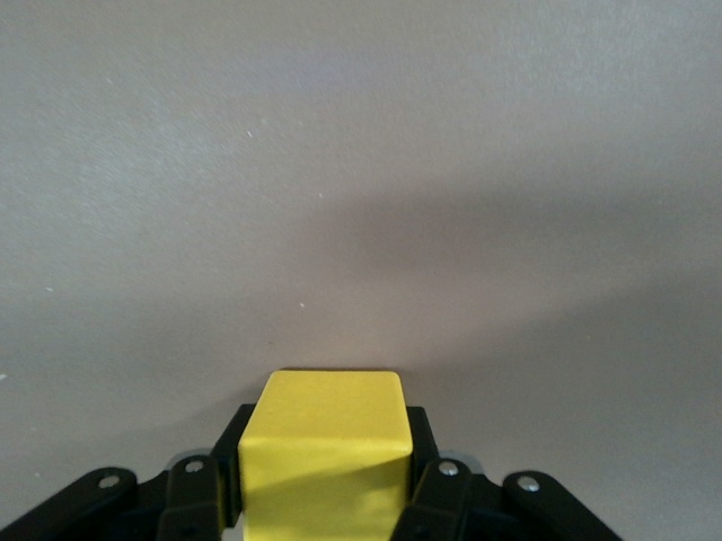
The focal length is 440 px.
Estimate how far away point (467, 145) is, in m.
0.156
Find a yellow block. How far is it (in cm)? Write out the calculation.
Pixel: (324, 445)
Edges: (239, 455), (410, 455)
Span in pixels = 410 - 239 = 171 px
Real span ≈ 4.9 cm
Distance from the camera = focal length * real span / span in pixels = 440 * 4.9 / 171 = 12.6 cm
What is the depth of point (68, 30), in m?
0.146
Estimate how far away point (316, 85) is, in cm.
15.1
